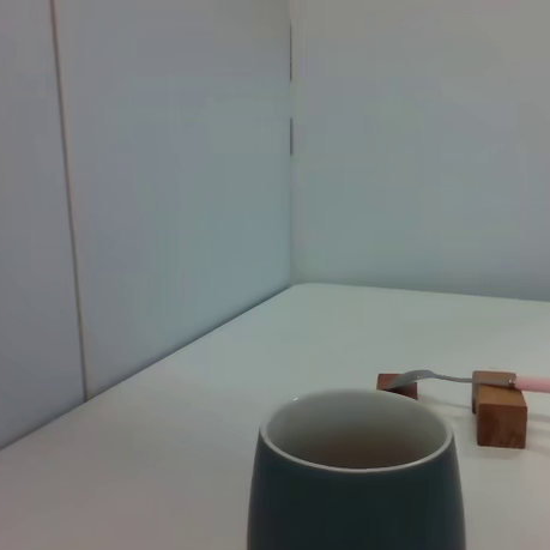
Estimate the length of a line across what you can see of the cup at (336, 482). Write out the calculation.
Real size: about 8.0 cm
Opposite edges: (252, 482), (460, 482)
Size in pixels = 460 - 252 = 208 px
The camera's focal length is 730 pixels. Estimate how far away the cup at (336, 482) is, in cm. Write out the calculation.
Distance = focal length * real size / size in pixels = 730 * 8.0 / 208 = 28.1 cm
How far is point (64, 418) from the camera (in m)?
0.528
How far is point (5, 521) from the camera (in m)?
0.402
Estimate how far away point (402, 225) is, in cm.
84.3
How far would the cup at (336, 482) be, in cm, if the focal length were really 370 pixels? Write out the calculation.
Distance = focal length * real size / size in pixels = 370 * 8.0 / 208 = 14.2 cm
